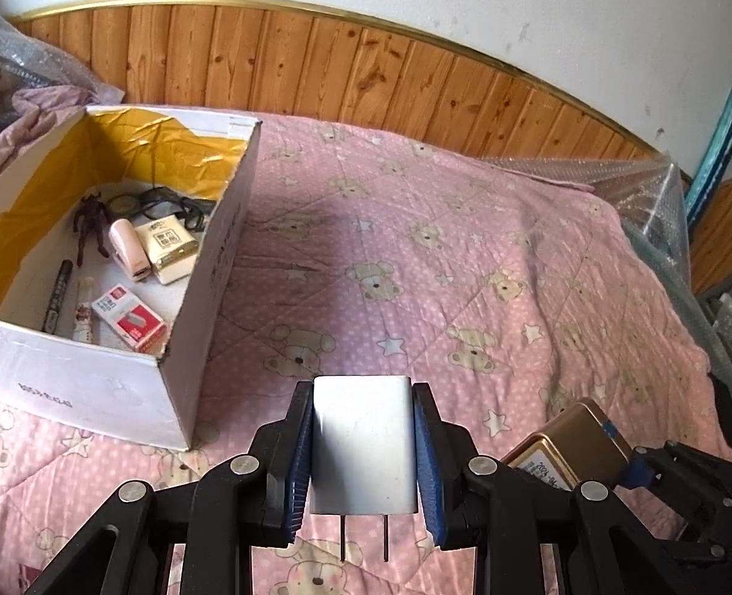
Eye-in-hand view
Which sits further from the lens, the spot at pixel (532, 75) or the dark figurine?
The spot at pixel (532, 75)
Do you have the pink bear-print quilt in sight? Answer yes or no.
Yes
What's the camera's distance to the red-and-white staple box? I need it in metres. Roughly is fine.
0.27m
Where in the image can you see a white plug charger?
(361, 441)
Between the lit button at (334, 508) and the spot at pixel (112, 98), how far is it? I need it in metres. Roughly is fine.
Not in view
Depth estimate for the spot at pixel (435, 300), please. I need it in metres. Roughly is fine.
0.41m
